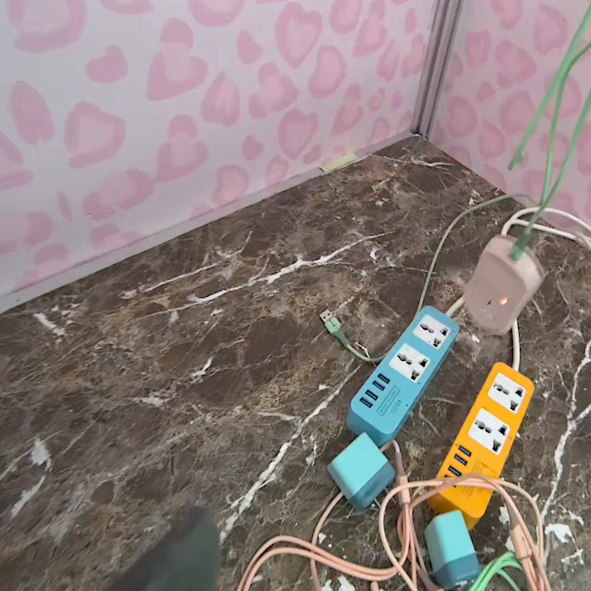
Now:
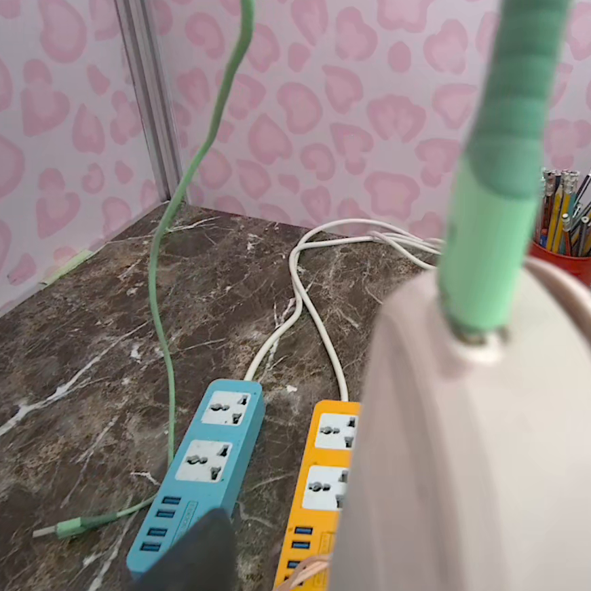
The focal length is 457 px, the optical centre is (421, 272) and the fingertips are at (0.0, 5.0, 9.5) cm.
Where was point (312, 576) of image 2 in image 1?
[464, 486]
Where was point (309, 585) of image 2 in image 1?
[460, 490]
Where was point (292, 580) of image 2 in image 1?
[450, 480]
